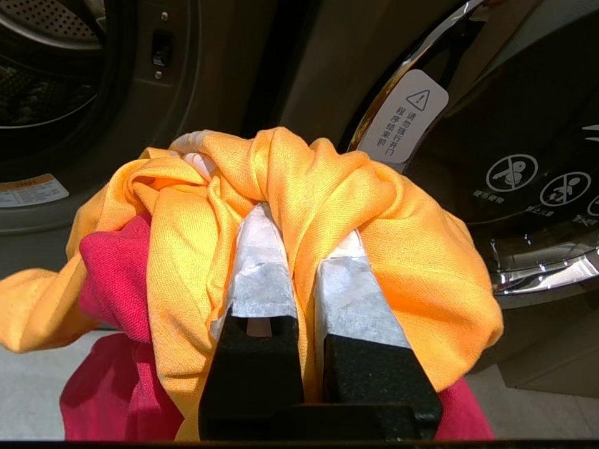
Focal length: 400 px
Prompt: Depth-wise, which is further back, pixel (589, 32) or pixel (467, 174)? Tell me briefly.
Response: Pixel (467, 174) is the more distant one.

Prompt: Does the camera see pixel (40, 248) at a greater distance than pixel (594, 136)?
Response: yes

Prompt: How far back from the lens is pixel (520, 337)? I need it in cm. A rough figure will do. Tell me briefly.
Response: Around 85 centimeters.

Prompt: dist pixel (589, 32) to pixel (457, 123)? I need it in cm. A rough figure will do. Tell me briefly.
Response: Straight line: 12 centimeters.

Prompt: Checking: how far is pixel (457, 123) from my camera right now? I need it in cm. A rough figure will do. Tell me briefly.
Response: Looks like 42 centimeters.

